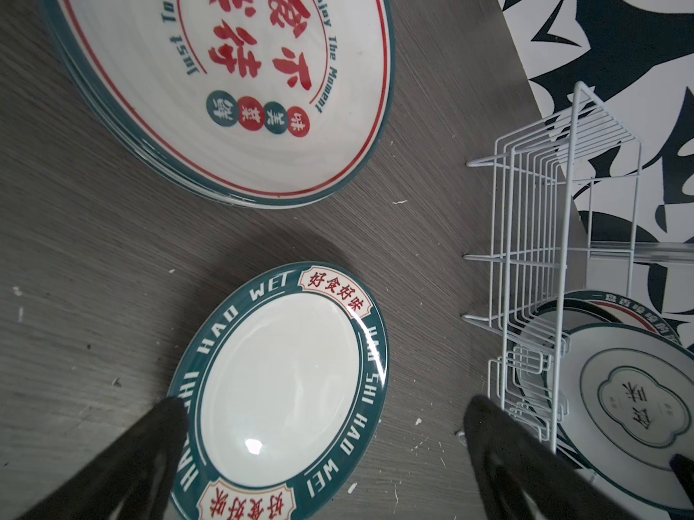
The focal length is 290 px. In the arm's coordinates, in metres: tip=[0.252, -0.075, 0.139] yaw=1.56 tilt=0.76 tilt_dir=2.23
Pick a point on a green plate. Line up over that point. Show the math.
Green plate: at (282, 387)
Where the gripper would land: (222, 337)
Offset right in the picture ≈ 0.044 m
Offset up in the picture ≈ -0.044 m
Picture right, in the arm's axes = (cos(yaw), sin(yaw)) = (cos(1.56), sin(1.56)) = (0.011, 1.000)
Picture up, in the arm's axes = (-sin(yaw), cos(yaw)) = (-1.000, 0.011)
Move = offset right × picture right + offset up × picture up = 0.044 × (0.011, 1.000) + (-0.044) × (-1.000, 0.011) = (0.044, 0.044) m
New position = tip + move = (0.252, -0.075) + (0.044, 0.044) = (0.296, -0.031) m
Distance to move = √(0.044² + 0.044²) = 0.062 m
Lined up before the move (within 0.02 m)? 0.062 ≥ 0.02, so no
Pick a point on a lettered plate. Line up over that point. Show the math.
Lettered plate: at (233, 89)
Where the gripper would land: (222, 337)
Offset right in the picture ≈ 0.004 m
Offset up in the picture ≈ 0.133 m
Picture right, in the arm's axes = (cos(yaw), sin(yaw)) = (cos(1.56), sin(1.56)) = (0.011, 1.000)
Picture up, in the arm's axes = (-sin(yaw), cos(yaw)) = (-1.000, 0.011)
Move = offset right × picture right + offset up × picture up = 0.004 × (0.011, 1.000) + 0.133 × (-1.000, 0.011) = (-0.133, 0.005) m
New position = tip + move = (0.252, -0.075) + (-0.133, 0.005) = (0.119, -0.070) m
Distance to move = √((-0.133)² + 0.005²) = 0.133 m
Lined up before the move (within 0.02 m)? 0.133 ≥ 0.02, so no
